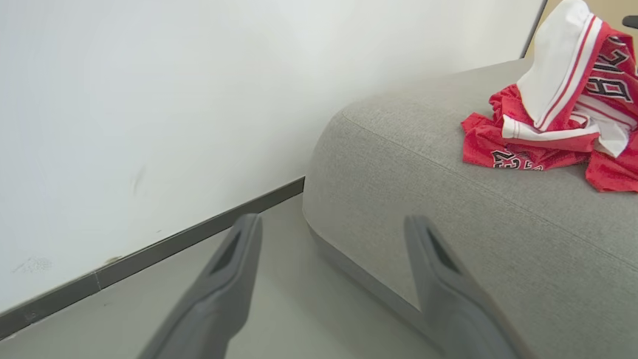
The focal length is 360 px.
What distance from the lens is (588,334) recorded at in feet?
1.199

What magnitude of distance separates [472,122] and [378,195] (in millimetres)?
166

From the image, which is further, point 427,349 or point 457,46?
point 457,46

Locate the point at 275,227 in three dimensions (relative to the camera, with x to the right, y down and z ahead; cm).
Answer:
(-9.8, 10.7, 81.8)

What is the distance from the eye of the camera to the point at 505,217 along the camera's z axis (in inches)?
16.15

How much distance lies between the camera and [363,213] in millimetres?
550

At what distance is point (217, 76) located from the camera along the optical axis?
24.05 inches

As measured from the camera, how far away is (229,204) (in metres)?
0.776

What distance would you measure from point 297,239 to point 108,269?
1.158 feet

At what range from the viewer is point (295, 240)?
0.792 m

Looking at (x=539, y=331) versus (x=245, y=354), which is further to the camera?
(x=245, y=354)

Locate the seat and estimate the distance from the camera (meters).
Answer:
(532,252), 0.391 meters

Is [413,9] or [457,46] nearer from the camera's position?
[413,9]

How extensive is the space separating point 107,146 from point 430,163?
460mm

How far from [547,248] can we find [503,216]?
56mm

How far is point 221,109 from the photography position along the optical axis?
648 millimetres

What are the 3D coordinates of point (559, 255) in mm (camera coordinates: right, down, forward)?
(260, 83, 375)

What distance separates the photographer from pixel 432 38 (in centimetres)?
104.2
